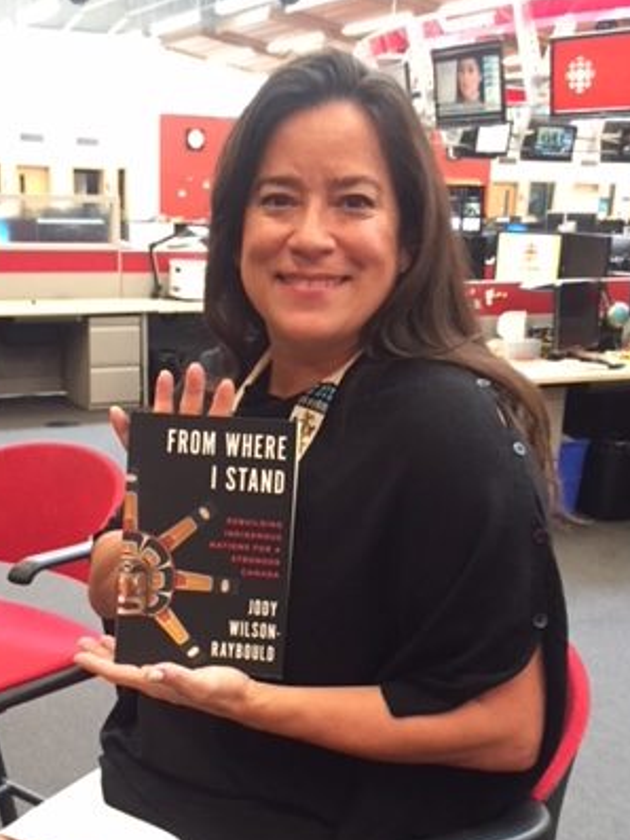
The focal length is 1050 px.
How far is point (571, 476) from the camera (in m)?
4.723
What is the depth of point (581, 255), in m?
5.074
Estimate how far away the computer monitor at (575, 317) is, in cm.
480.1
